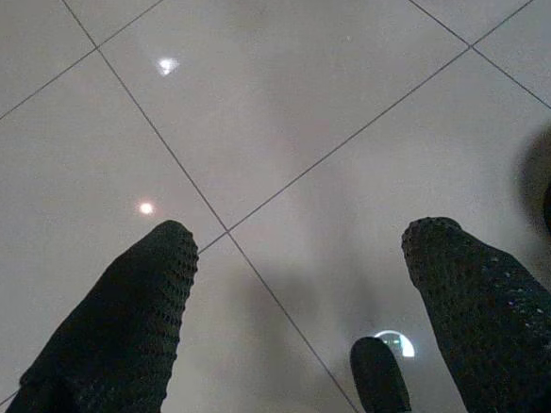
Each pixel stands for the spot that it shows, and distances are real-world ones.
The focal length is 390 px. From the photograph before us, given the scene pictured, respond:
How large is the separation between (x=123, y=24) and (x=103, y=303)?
3.116 feet

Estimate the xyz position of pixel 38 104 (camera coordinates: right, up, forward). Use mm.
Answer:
(-522, 225, 839)

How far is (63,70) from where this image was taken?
85.1 cm

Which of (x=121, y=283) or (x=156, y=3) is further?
(x=156, y=3)

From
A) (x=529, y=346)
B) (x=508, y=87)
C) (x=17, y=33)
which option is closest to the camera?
(x=529, y=346)

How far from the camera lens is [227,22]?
2.706 feet

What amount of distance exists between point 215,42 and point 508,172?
24.08 inches

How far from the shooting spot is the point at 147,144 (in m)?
0.764

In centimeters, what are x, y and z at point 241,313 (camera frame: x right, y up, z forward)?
(-5.7, -17.6, 63.4)

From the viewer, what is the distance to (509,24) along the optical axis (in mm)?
711

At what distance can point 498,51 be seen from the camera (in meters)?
0.698

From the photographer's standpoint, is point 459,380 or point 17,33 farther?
point 17,33

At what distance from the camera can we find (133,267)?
7.9 centimetres

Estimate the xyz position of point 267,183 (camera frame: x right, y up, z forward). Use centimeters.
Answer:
(-1.5, 4.2, 69.5)

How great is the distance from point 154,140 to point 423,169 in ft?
1.664

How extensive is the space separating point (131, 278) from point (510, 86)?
0.778 meters

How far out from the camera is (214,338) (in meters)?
0.628

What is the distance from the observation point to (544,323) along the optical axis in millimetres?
61

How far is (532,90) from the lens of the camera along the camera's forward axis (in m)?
0.667

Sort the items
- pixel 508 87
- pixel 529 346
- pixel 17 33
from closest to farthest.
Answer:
pixel 529 346
pixel 508 87
pixel 17 33

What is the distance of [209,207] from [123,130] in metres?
0.263

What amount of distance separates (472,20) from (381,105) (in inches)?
9.52

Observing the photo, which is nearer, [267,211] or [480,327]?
[480,327]
